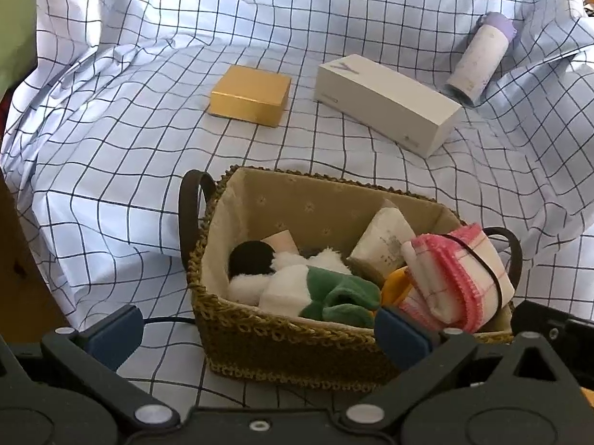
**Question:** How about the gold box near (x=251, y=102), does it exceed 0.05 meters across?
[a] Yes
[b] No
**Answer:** [a]

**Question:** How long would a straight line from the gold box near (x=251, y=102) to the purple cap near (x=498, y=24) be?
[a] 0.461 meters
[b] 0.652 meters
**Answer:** [a]

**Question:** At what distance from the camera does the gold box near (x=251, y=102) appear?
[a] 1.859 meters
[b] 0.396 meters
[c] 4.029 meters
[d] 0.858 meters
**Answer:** [b]

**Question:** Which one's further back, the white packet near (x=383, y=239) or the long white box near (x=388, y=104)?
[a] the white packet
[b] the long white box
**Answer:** [b]

